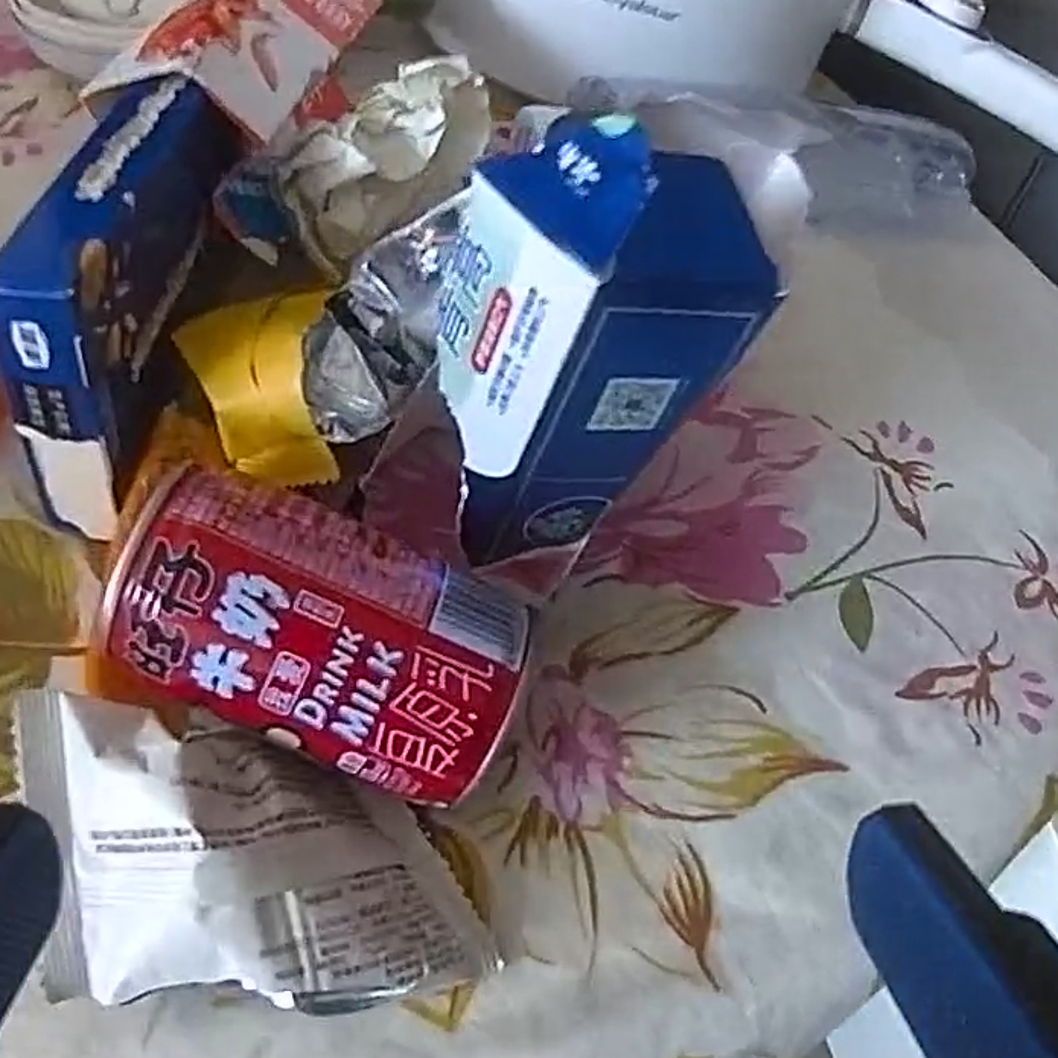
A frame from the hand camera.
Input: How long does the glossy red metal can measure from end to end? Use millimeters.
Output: 84 millimeters.
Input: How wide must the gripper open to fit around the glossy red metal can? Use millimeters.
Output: 47 millimeters.
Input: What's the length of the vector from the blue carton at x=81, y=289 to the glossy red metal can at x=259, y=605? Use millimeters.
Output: 76 millimeters.
